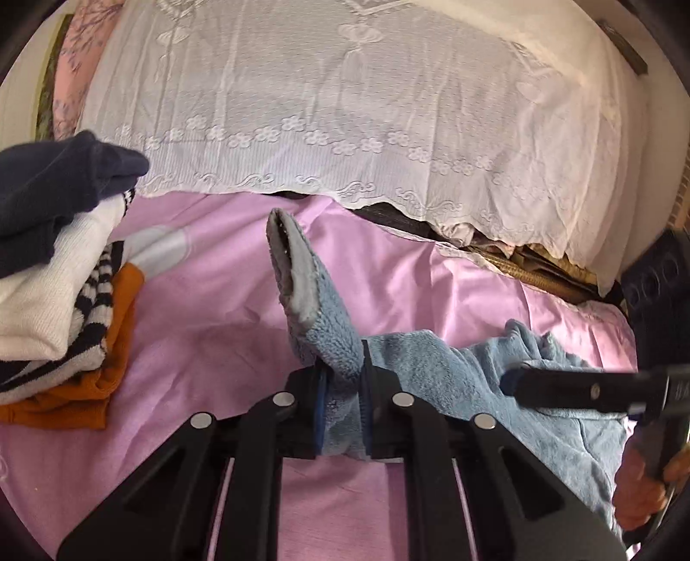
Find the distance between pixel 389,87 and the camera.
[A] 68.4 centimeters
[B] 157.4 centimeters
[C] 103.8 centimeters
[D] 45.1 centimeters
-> D
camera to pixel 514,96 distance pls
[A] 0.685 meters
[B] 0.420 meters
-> B
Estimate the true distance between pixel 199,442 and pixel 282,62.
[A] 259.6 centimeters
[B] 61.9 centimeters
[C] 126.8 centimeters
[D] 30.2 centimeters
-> B
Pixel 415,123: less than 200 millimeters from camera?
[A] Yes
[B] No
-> B
